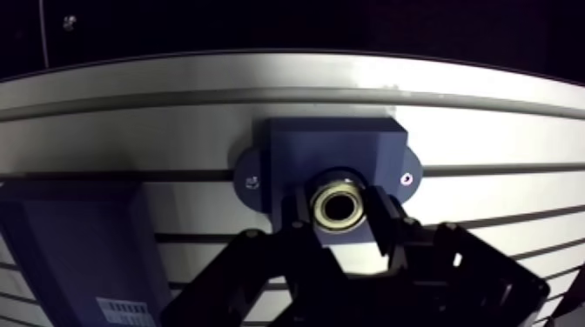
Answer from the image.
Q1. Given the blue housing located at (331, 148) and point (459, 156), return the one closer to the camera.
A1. the blue housing located at (331, 148)

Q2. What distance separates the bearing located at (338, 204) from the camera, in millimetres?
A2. 177 millimetres

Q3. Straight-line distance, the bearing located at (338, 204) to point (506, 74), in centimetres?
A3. 14.7 centimetres

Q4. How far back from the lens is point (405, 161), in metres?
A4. 0.191 metres

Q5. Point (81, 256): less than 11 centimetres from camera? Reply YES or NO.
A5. NO

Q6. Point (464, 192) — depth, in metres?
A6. 0.221 metres

